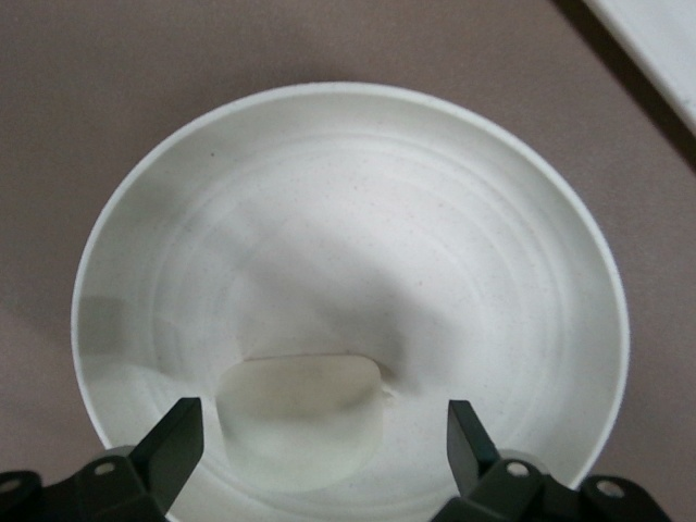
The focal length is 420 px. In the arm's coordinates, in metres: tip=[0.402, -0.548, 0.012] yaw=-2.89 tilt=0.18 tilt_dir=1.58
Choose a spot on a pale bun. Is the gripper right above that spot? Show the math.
Pale bun: pixel (302, 419)
Going straight down, the gripper lands at: (324, 425)
Gap right in the image: about -0.008 m
Gap up in the image: about 0.006 m
Image right, in the arm's axes = (cos(yaw), sin(yaw)) = (cos(-2.89), sin(-2.89)) = (-0.969, -0.249)
Image up, in the arm's axes = (-sin(yaw), cos(yaw)) = (0.249, -0.969)
Move = gap right * image right + gap up * image up = -0.008 * (-0.969, -0.249) + 0.006 * (0.249, -0.969) = (0.009, -0.004) m
Goal = tip + move = (0.402, -0.548) + (0.009, -0.004) = (0.411, -0.552) m
Length of the move = sqrt(0.009^2 + (-0.004)^2) = 0.010 m
Lined up (within 0.02 m)? 0.010 < 0.02, so yes
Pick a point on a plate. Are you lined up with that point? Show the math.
Plate: pixel (358, 207)
Going straight down, the gripper lands at: (324, 425)
Gap right in the image: about 0.014 m
Gap up in the image: about 0.082 m
Image right, in the arm's axes = (cos(yaw), sin(yaw)) = (cos(-2.89), sin(-2.89)) = (-0.969, -0.249)
Image up, in the arm's axes = (-sin(yaw), cos(yaw)) = (0.249, -0.969)
Move = gap right * image right + gap up * image up = 0.014 * (-0.969, -0.249) + 0.082 * (0.249, -0.969) = (0.007, -0.083) m
Goal = tip + move = (0.402, -0.548) + (0.007, -0.083) = (0.409, -0.631) m
Length of the move = sqrt(0.007^2 + (-0.083)^2) = 0.083 m
Lined up (within 0.02 m)? 0.083 >= 0.02, so no
